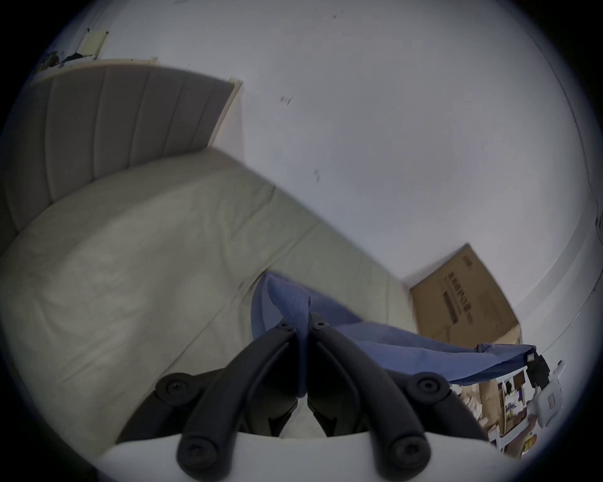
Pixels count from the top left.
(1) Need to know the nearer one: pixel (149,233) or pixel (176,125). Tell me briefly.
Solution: Of the two, pixel (149,233) and pixel (176,125), the one nearest the camera is pixel (149,233).
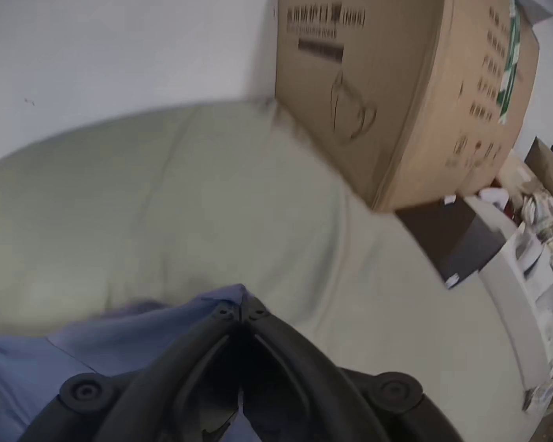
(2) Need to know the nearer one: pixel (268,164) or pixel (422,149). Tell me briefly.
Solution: Of the two, pixel (268,164) and pixel (422,149), the one nearest the camera is pixel (422,149).
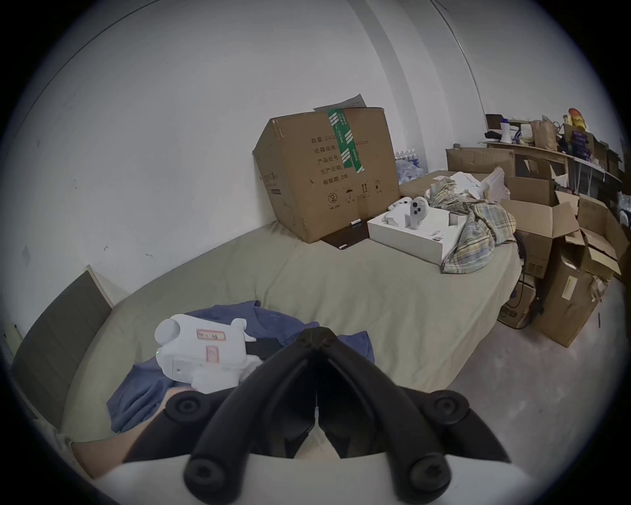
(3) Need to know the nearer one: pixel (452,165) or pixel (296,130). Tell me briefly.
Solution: Of the two, pixel (452,165) and pixel (296,130), the one nearest the camera is pixel (296,130).
